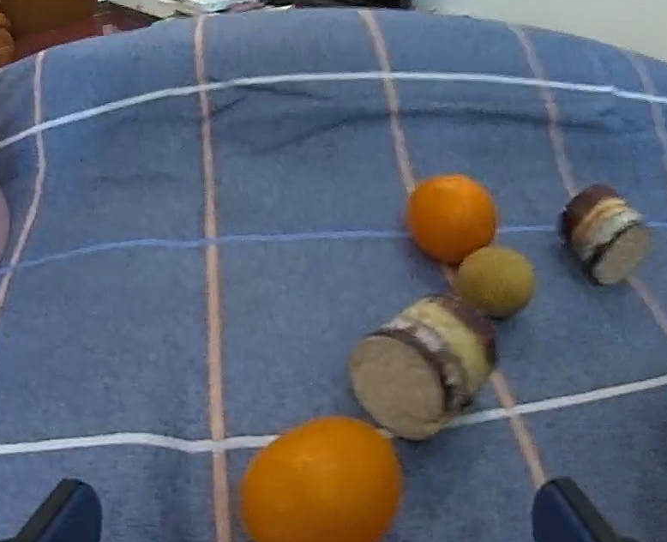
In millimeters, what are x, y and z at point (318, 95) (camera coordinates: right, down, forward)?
(-7, -86, 247)

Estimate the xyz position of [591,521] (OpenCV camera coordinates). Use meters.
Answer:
(0.049, 0.045, 0.081)

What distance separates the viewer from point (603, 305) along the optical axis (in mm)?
196

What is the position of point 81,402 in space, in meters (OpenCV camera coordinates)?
(-0.077, 0.039, 0.144)

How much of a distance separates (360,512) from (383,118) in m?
0.19

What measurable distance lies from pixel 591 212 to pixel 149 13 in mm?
3532

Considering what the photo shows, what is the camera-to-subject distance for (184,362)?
0.16 m

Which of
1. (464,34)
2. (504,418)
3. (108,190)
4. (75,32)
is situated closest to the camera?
(504,418)

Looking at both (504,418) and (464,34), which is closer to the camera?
(504,418)

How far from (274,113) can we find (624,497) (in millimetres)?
216

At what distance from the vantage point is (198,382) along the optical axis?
15.3 cm

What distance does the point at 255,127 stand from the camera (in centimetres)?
24.3

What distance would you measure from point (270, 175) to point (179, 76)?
0.236 feet

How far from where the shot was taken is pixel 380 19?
265mm

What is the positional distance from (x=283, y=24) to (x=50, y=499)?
245 mm

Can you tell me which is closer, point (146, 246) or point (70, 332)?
point (70, 332)

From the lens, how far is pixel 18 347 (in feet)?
0.52

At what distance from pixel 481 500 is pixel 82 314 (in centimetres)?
14.5

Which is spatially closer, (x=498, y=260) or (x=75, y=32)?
(x=498, y=260)

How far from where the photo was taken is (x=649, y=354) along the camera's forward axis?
0.18m

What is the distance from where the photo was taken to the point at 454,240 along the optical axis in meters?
0.20

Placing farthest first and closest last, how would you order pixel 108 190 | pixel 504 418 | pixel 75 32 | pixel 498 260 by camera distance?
1. pixel 75 32
2. pixel 108 190
3. pixel 498 260
4. pixel 504 418

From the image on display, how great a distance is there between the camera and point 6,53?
2369 millimetres
